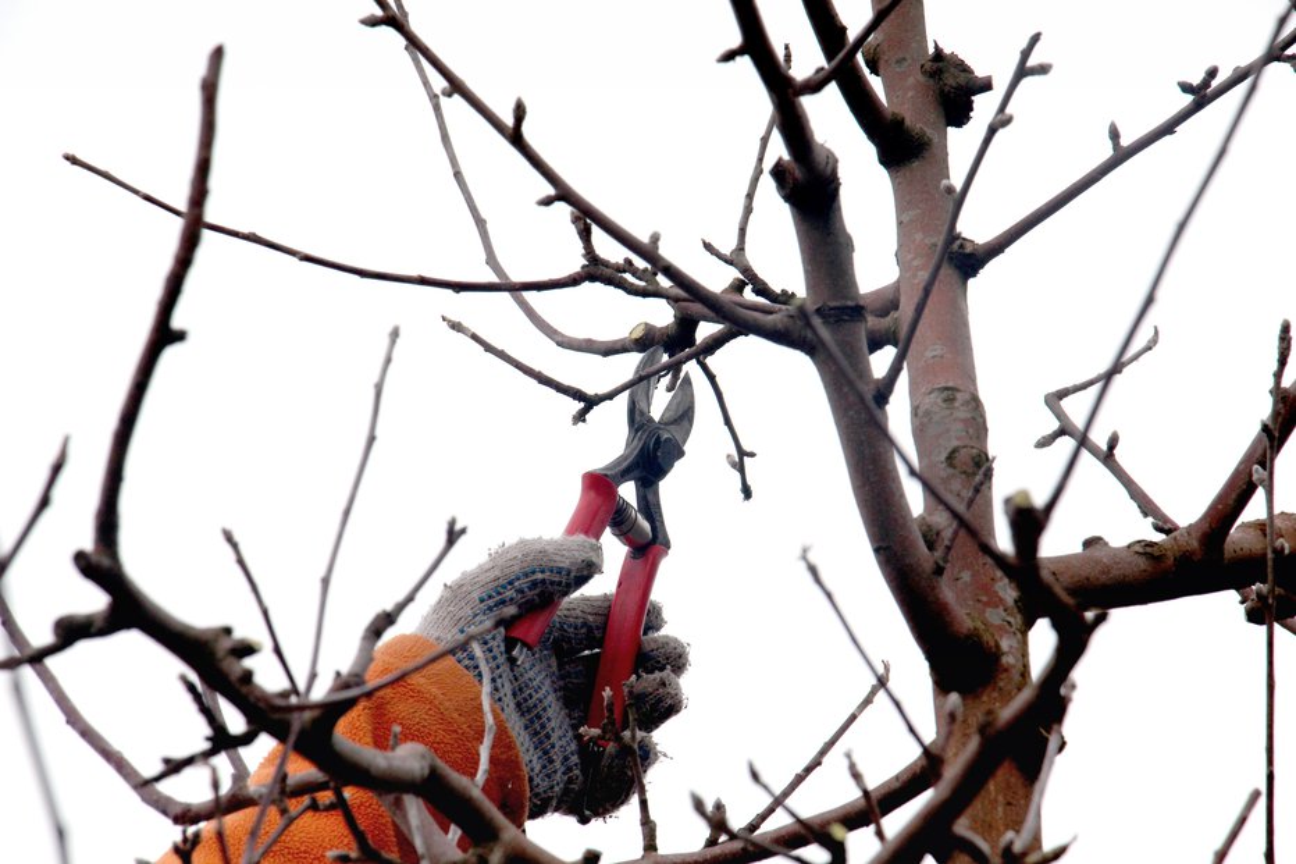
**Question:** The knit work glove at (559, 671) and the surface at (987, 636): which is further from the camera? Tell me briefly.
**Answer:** The knit work glove at (559, 671).

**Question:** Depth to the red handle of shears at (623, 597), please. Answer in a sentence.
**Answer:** That's 114.0 cm.

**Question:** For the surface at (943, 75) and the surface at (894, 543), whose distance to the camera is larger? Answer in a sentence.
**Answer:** The surface at (943, 75), it's more distant.

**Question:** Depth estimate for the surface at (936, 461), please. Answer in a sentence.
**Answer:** The depth is 89.7 cm.

